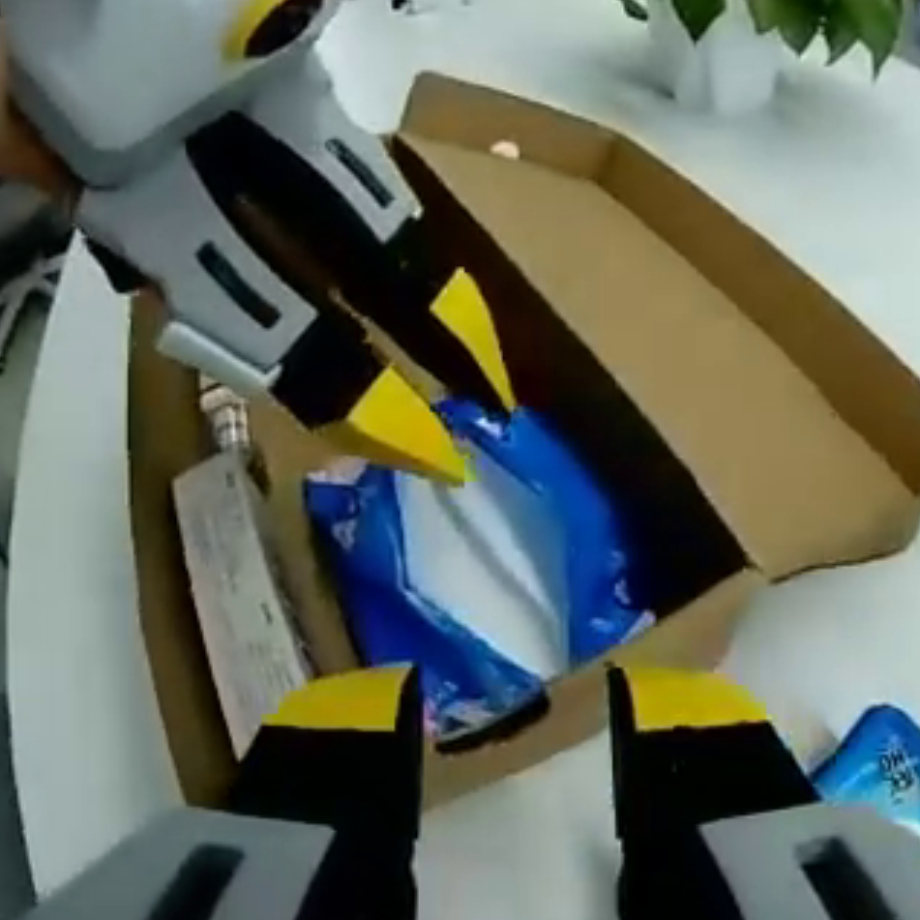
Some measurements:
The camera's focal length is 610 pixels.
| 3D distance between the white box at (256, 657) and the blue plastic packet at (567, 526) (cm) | 10.2 |
